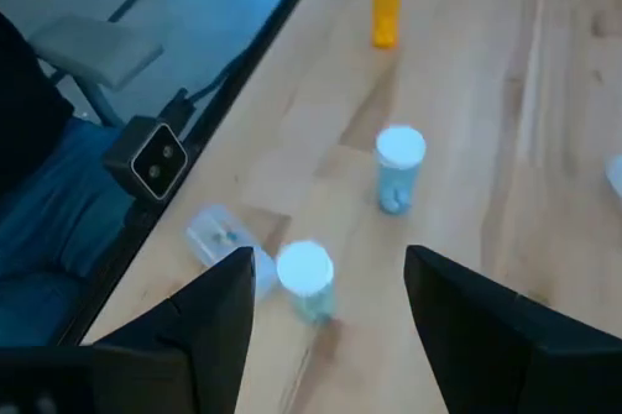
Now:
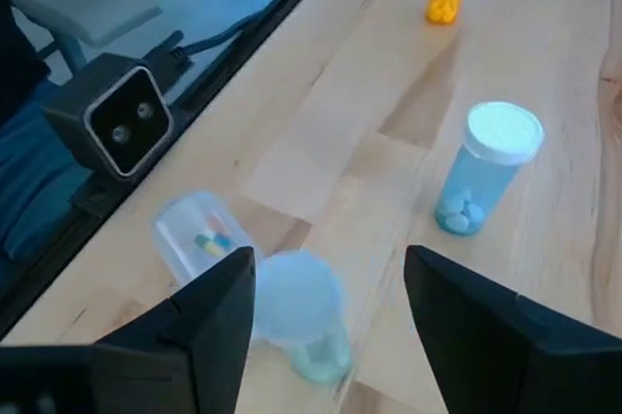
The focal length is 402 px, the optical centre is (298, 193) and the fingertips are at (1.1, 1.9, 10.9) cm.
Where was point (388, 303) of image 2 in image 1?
[350, 265]
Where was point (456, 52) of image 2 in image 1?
[396, 71]
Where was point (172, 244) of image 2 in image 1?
[199, 242]
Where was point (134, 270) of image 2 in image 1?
[175, 262]
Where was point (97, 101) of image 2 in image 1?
[137, 152]
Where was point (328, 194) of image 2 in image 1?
[304, 194]
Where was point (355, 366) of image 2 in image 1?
[336, 310]
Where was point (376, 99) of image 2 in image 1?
[335, 117]
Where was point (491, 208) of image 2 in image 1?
[411, 193]
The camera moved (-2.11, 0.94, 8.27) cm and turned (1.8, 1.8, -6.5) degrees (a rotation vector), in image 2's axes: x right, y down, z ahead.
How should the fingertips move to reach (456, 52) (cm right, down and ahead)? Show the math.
Same point in image 1: (396, 71)
Lens distortion: small
With the camera's turn undone = (396, 71) rotated by (-1.8, -1.8, 6.5) degrees = (394, 96)
Shift in x = 394 − 456 = -62 px
Pixels from centre = 394 − 298 = 96 px
Depth = (focal length × move right − pixels from centre × move ahead) ÷ shift = (402 × (-2.11) − 96 × 8.27) ÷ (-62) = (-848.22 − 793.92) ÷ (-62) = -1642.14 ÷ (-62) = 26.5 cm
Right of the camera = (x − centre x) × depth ÷ focal length = (456 − 298) × 26.5 ÷ 402 = 10.4 cm
Down from the camera = (y − centre y) × depth ÷ focal length = (52 − 193) × 26.5 ÷ 402 = -9.3 cm
From the fingertips = (right, down, depth) − fingertips = (10.4, -9.3, 26.5) − (1.1, 1.9, 10.9) = (9.3, -11.2, 15.6) cm
Is that point where the fingertips would close? no
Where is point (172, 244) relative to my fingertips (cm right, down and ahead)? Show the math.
Same point in image 1: (199, 242)
Lens distortion: small
With the camera's turn undone = (199, 242) rotated by (-1.8, -1.8, 6.5) degrees = (179, 243)
Shift in x = 179 − 172 = 7 px, too small to triangulate
Depth ≈ 16.5 cm
Right of the camera = (x − centre x) × depth ÷ focal length = (172 − 298) × 16.5 ÷ 402 = -5.2 cm
Down from the camera = (y − centre y) × depth ÷ focal length = (244 − 193) × 16.5 ÷ 402 = 2.1 cm
From the fingertips = (right, down, depth) − fingertips = (-5.2, 2.1, 16.5) − (1.1, 1.9, 10.9) = (-6.3, 0.2, 5.6) cm
Is that point where the fingertips would close? no
